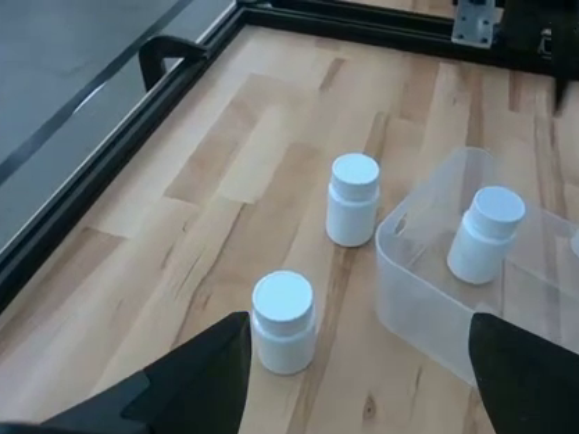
Lining my fingers up with the unlabelled pill bottle at pixel (282,316) takes a sideways move of 1.3 inches left.
The forward offset of the unlabelled pill bottle at pixel (282,316) from the gripper's fingertips along the gripper's axis is 5.6 inches.
